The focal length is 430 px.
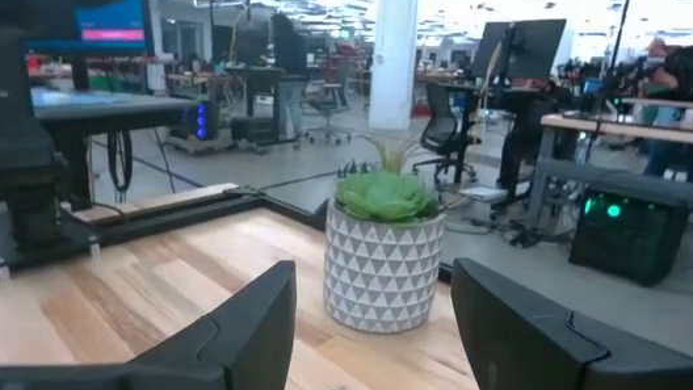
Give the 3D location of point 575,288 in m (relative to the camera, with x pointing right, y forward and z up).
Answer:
(1.277, 2.397, -0.521)

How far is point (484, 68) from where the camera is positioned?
3220 millimetres

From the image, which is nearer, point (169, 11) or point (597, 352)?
point (597, 352)

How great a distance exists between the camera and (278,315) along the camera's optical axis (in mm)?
81

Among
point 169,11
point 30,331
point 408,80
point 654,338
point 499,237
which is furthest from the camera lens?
point 408,80

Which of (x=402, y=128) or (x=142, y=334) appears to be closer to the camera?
(x=142, y=334)

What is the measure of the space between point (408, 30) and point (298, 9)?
1462mm

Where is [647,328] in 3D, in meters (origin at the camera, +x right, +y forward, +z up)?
(1.430, 2.039, -0.636)

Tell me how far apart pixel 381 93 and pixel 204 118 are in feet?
8.00

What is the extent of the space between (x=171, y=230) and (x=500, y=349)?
0.69 m

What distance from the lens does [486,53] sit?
3.26 metres

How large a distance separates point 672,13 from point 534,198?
8.697 feet

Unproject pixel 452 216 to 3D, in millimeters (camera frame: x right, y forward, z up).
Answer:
(842, 3435, -169)

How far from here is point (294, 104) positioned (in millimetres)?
5429

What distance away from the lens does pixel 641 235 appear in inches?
96.47

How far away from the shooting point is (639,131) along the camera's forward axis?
8.267 feet

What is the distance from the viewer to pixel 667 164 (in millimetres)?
2802

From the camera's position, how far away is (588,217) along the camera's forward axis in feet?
8.62

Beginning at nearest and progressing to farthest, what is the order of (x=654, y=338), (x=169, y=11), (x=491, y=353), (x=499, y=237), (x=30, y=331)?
(x=491, y=353) < (x=30, y=331) < (x=654, y=338) < (x=499, y=237) < (x=169, y=11)

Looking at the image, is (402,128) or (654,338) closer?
(654,338)

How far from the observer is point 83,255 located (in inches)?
23.27

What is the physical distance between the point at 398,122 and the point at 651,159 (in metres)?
3.48

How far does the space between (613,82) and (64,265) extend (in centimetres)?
354.9
